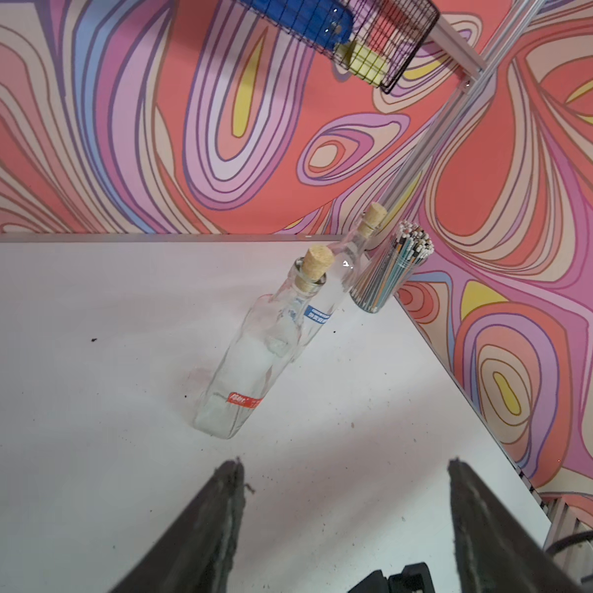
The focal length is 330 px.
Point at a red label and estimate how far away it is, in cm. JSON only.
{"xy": [235, 398], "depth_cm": 34.5}
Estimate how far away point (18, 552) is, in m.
0.269
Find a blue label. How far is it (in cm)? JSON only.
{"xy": [317, 317], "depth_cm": 46.1}
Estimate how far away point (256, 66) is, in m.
0.472
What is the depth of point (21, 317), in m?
0.374
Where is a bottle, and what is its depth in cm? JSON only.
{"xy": [265, 342], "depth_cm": 30.1}
